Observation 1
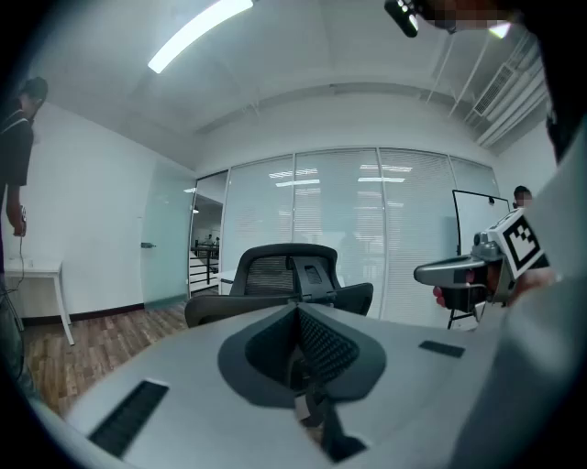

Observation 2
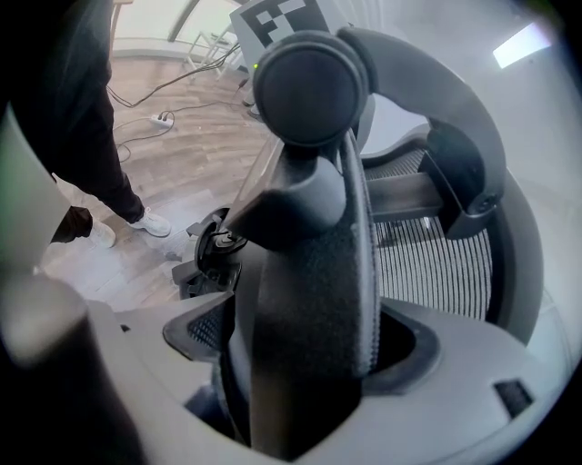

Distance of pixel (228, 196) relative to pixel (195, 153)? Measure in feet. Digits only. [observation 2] 1.5
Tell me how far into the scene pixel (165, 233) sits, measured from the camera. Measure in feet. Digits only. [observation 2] 2.2
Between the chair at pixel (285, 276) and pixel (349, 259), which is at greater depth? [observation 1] pixel (349, 259)
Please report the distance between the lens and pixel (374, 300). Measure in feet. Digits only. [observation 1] 4.2
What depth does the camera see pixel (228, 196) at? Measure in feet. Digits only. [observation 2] 3.4
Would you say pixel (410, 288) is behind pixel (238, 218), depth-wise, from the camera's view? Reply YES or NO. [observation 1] NO.
